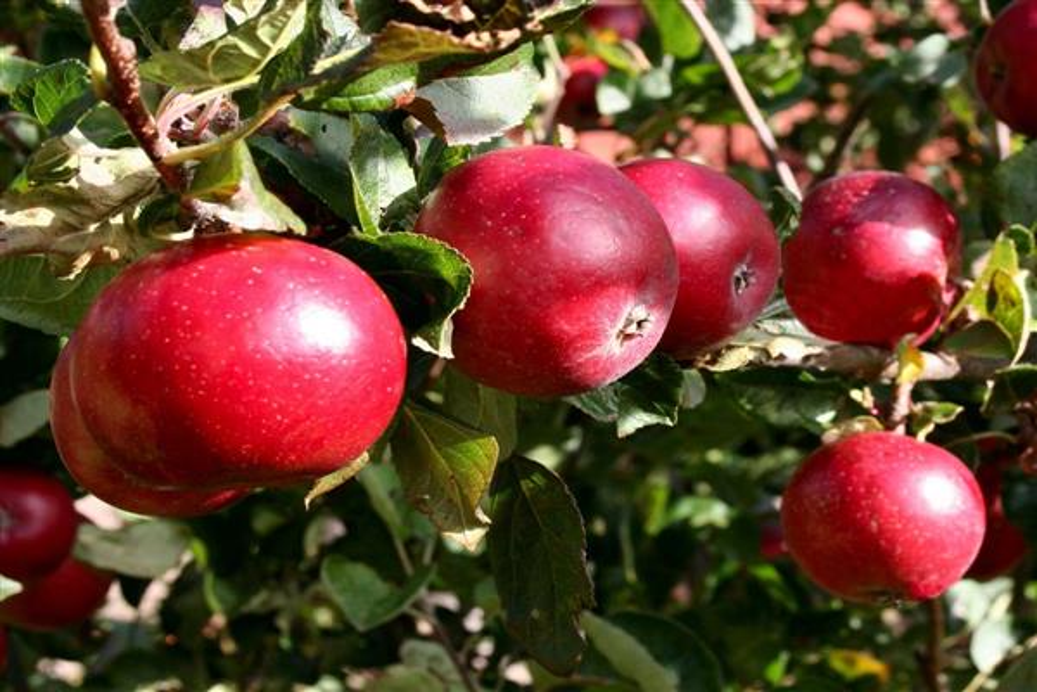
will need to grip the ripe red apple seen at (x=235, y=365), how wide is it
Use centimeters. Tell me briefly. I'd say 7.6 cm.
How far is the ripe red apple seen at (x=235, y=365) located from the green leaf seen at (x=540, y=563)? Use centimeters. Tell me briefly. Estimated: 17.5 cm.
